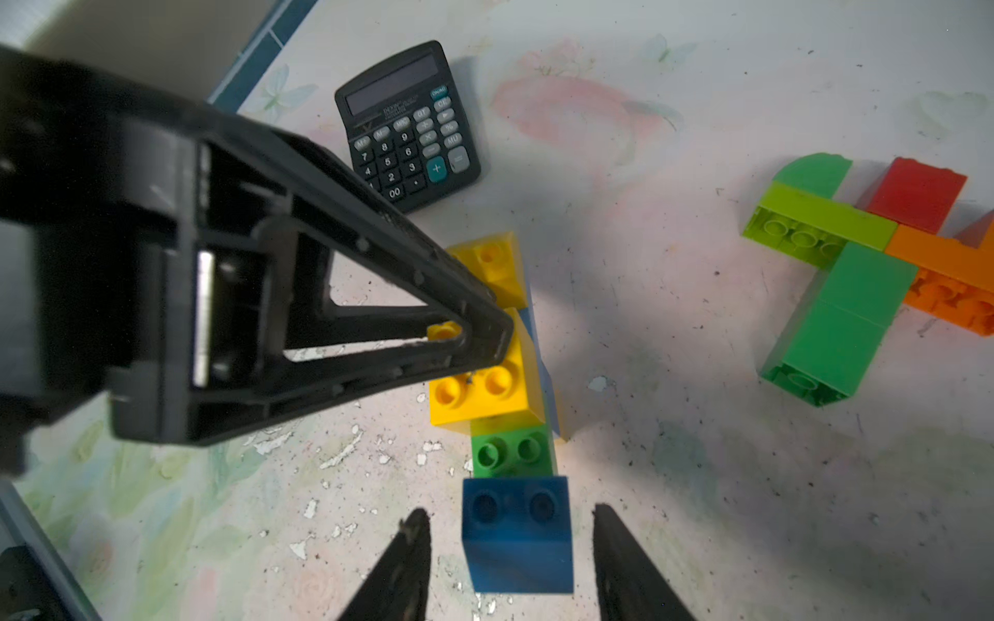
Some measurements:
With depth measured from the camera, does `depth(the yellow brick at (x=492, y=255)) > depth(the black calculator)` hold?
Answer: no
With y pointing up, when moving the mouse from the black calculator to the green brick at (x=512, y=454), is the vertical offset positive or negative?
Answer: negative
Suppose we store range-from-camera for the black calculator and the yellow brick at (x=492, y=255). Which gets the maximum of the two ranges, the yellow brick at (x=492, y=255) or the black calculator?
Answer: the black calculator
